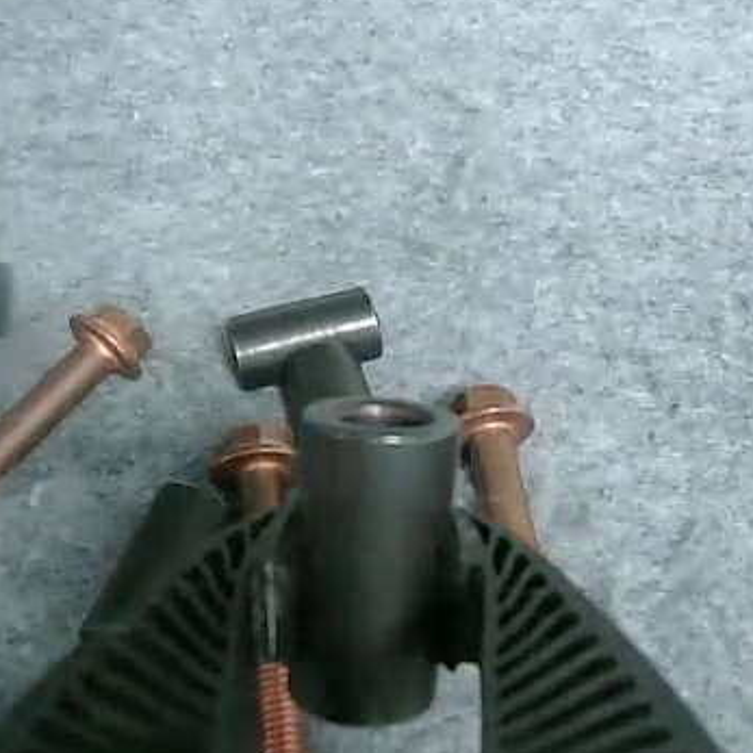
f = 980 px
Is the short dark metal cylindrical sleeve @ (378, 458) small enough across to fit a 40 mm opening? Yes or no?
yes
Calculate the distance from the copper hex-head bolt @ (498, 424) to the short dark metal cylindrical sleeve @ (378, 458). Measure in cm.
The actual distance between the copper hex-head bolt @ (498, 424) and the short dark metal cylindrical sleeve @ (378, 458) is close to 10.4 cm.
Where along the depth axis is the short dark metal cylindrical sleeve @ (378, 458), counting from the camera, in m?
Looking through the camera, the short dark metal cylindrical sleeve @ (378, 458) is about 0.112 m away.
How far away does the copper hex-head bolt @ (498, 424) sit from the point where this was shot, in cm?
The estimated depth of the copper hex-head bolt @ (498, 424) from the camera is 21.4 cm.
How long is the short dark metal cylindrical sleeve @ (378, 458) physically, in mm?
The overall length of the short dark metal cylindrical sleeve @ (378, 458) works out to 40 mm.
